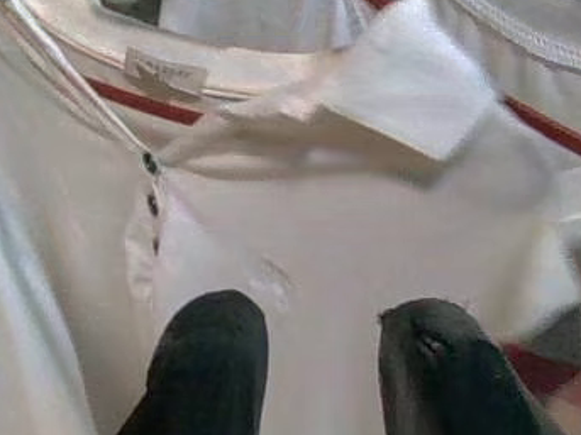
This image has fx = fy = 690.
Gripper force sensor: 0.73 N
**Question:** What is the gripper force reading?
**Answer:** The gripper force reading is 0.73 N.

**Question:** What's the z-distance of point (520, 415) from the camera (cm)?
**Answer:** 6.8 cm

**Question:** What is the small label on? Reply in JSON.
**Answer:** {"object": "small label", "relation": "on", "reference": "white shirt"}

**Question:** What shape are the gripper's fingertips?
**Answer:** Rounded at the tips

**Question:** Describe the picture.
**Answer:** Two black gripper fingers point toward a white collared shirt with dark buttons, with red hanger-like bars and other pale fabric around it.

**Question:** Assess if the white polo shirt at pixel (295, 210) is at a larger distance from the camera than point (256, 329). (yes/no)
**Answer:** yes

